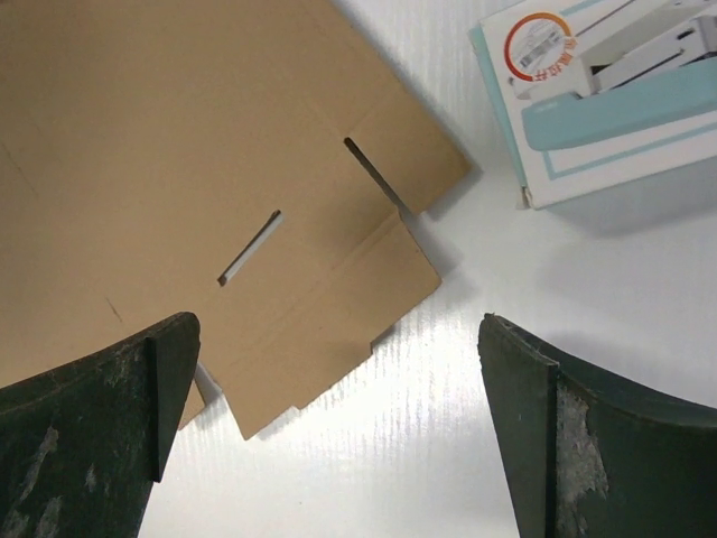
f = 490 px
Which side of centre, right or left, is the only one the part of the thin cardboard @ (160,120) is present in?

left

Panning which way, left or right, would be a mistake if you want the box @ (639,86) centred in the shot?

left

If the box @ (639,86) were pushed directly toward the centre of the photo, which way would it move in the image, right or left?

left

